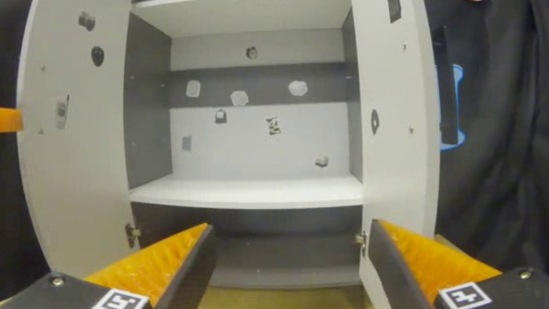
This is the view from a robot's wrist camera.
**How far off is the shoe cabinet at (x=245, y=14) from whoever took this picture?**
Estimated at 60.5 centimetres.

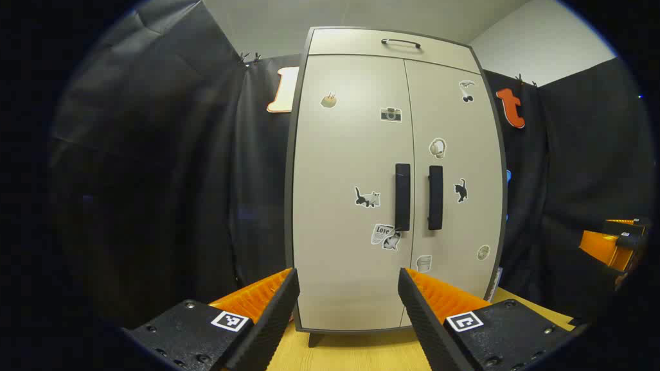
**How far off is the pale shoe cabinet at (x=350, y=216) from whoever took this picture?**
Estimated at 39.0 centimetres.

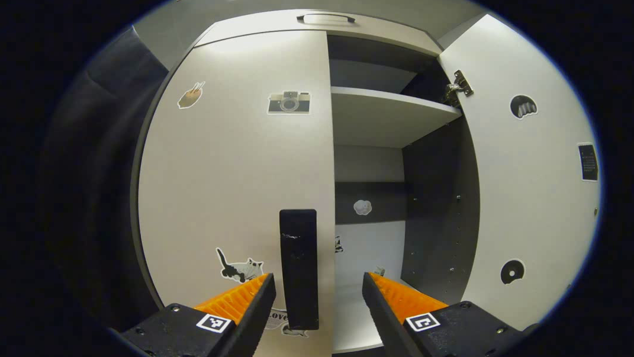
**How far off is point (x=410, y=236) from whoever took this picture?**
Estimated at 43.9 centimetres.

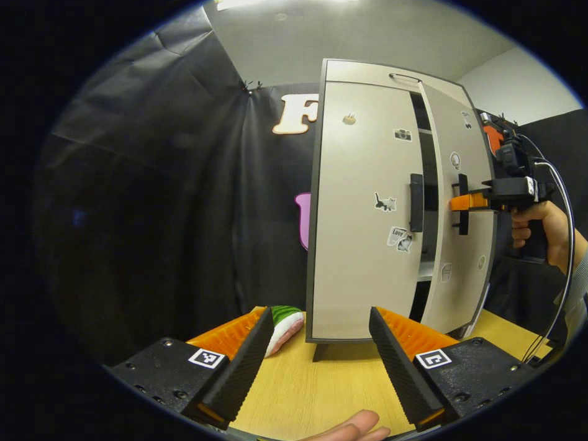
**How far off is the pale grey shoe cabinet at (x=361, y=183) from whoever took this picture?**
Estimated at 40.5 centimetres.

